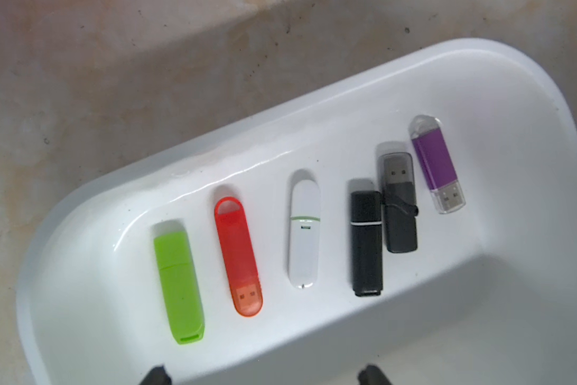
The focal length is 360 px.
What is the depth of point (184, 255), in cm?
19.5
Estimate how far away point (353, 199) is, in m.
0.203
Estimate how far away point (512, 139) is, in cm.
17.6
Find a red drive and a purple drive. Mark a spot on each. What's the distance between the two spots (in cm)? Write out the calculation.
Red drive: pixel (232, 225), depth: about 19.8 cm
Purple drive: pixel (426, 130), depth: about 20.9 cm
Difference across the image: about 12.3 cm
Depth difference = 20.9 - 19.8 = 1.1 cm
Distance = sqrt(difference across the image^2 + depth difference^2) = sqrt(12.3^2 + 1.1^2) = 12.3 cm
